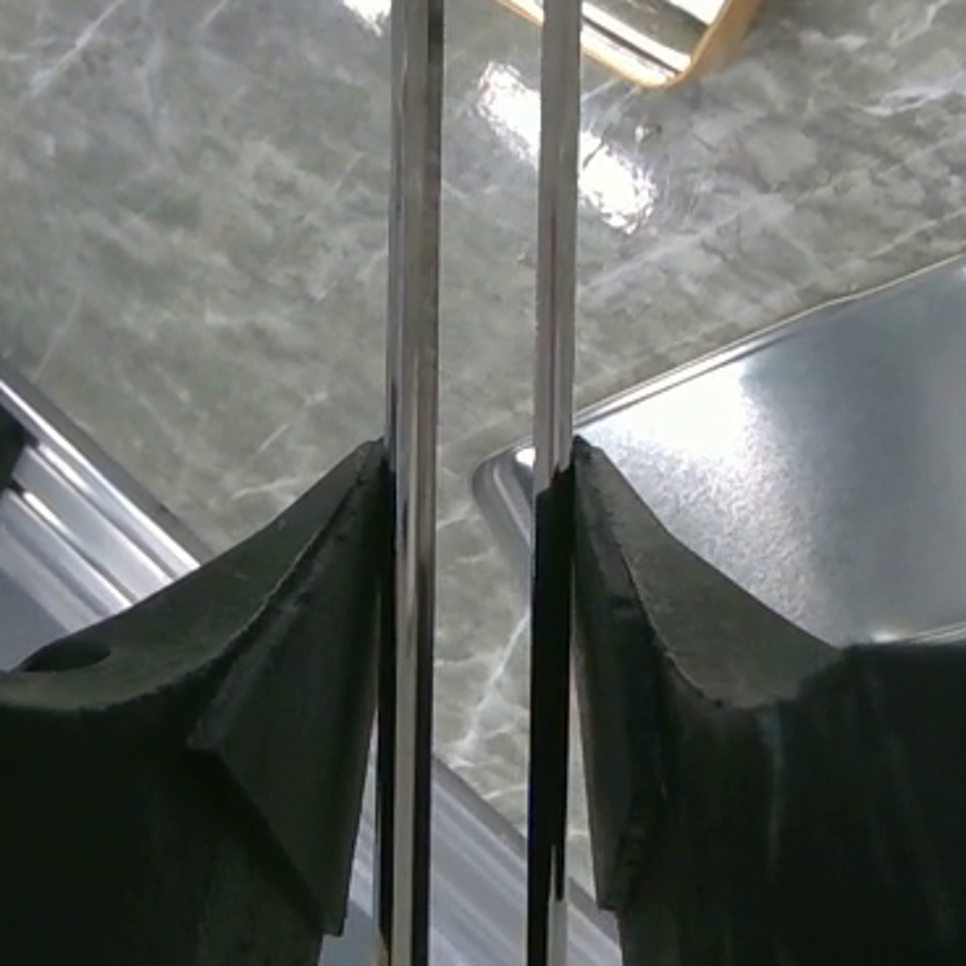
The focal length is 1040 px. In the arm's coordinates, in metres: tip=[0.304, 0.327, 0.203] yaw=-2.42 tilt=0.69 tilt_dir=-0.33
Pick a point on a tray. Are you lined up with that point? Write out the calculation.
Tray: at (901, 465)
Spot straight below the gripper: (740, 234)
Error right in the image ≈ 0.053 m
Error up in the image ≈ -0.068 m
Image right, in the arm's axes = (cos(yaw), sin(yaw)) = (cos(-2.42), sin(-2.42)) = (-0.751, -0.661)
Image up, in the arm's axes = (-sin(yaw), cos(yaw)) = (0.661, -0.751)
Move = error right × image right + error up × image up = 0.053 × (-0.751, -0.661) + (-0.068) × (0.661, -0.751) = (-0.085, 0.016) m
New position = tip + move = (0.304, 0.327) + (-0.085, 0.016) = (0.219, 0.343) m
Distance to move = √((-0.085)² + 0.016²) = 0.086 m
Lined up (within 0.02 m)? 0.086 ≥ 0.02, so no
